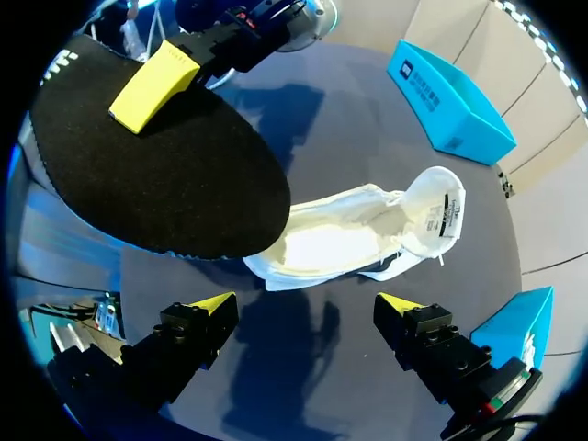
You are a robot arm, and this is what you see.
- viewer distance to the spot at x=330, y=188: 0.290 m
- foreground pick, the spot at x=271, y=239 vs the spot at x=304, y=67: the spot at x=271, y=239
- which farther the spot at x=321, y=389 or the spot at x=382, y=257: the spot at x=321, y=389
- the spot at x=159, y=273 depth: 0.223 m
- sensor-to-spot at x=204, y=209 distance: 0.071 m
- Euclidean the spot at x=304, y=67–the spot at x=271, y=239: 0.536 m
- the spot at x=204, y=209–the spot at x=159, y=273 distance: 0.248 m
